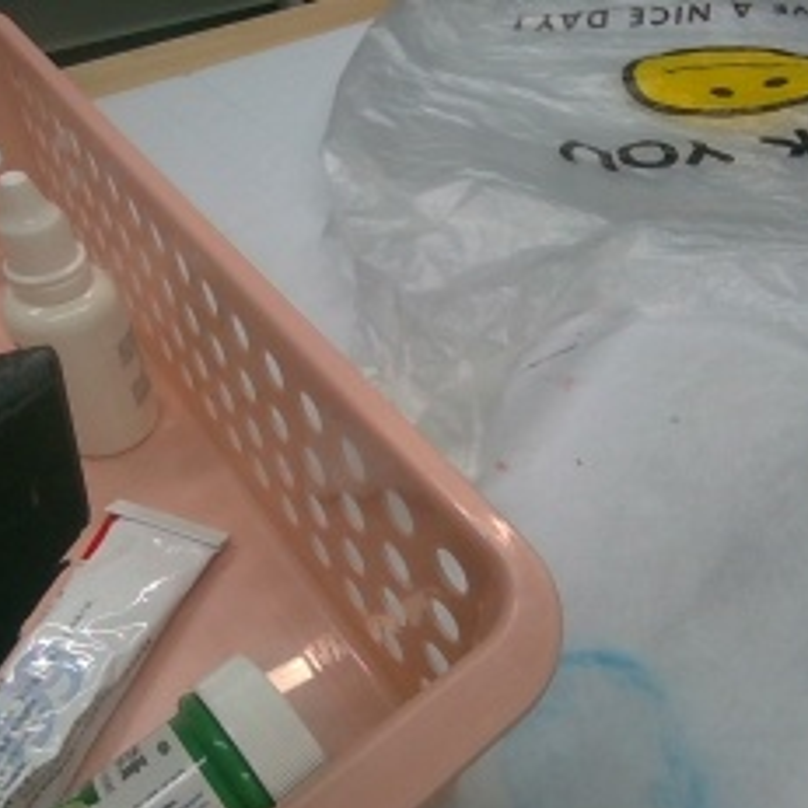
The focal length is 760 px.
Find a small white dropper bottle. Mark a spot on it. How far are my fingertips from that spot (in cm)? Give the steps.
Where the fingertips would meet: at (454, 387), depth ~ 10.8 cm
Small white dropper bottle: at (71, 316), depth ~ 19.4 cm
Forward = object depth - fingertip depth = 19.4 - 10.8 = 8.6 cm
Right of the fingertips ~ -9.4 cm
Down from the fingertips ~ -2.2 cm
Distance = sqrt(forward**2 + right**2 + down**2) = sqrt(8.6**2 + (-9.4)**2 + (-2.2)**2) = 12.9 cm
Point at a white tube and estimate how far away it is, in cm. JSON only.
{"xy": [71, 666], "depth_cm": 17.2}
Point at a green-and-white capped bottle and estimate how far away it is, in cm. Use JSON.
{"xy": [204, 753], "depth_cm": 13.3}
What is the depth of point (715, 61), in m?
0.41
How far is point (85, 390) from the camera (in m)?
0.21
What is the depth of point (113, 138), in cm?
19.7
